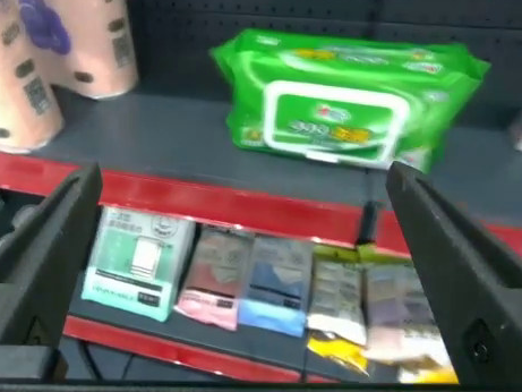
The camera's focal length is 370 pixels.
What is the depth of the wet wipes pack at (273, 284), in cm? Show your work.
True size ≈ 11.4 cm
Opposite edges: (245, 280), (309, 290)
Size in pixels = √((309 - 245)² + (290 - 280)²) = 65 px
Depth = focal length · true size / size in pixels = 370 · 11.4 / 65 = 64.9 cm
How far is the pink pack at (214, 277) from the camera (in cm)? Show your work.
True size ≈ 9.9 cm
Opposite edges: (189, 271), (240, 284)
Size in pixels = √((240 - 189)² + (284 - 271)²) = 53 px
Depth = focal length · true size / size in pixels = 370 · 9.9 / 53 = 69.1 cm
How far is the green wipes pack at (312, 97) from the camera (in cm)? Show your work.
True size ≈ 18.3 cm
Opposite edges: (234, 92), (458, 109)
Size in pixels = √((458 - 234)² + (109 - 92)²) = 225 px
Depth = focal length · true size / size in pixels = 370 · 18.3 / 225 = 30.1 cm
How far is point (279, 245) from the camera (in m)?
0.733
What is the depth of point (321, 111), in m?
0.318
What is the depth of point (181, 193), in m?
0.362
